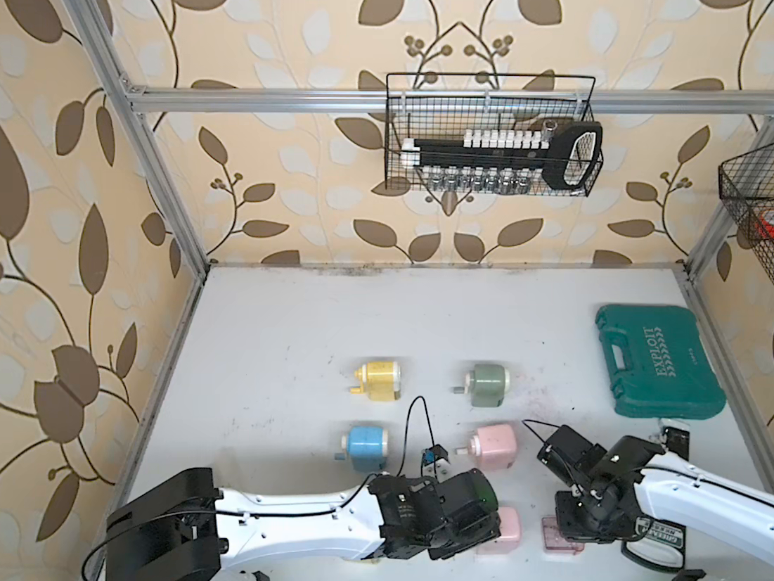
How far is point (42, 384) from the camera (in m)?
0.752
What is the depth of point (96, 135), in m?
0.889
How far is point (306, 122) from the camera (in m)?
0.987
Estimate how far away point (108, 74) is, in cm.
88.5
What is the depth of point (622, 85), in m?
0.923
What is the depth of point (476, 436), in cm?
87.9
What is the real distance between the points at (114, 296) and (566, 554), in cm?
89.0
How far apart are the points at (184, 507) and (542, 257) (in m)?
0.996
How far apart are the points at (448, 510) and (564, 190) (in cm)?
58.7
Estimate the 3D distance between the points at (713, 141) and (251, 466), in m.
1.067
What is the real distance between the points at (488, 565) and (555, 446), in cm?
26.6
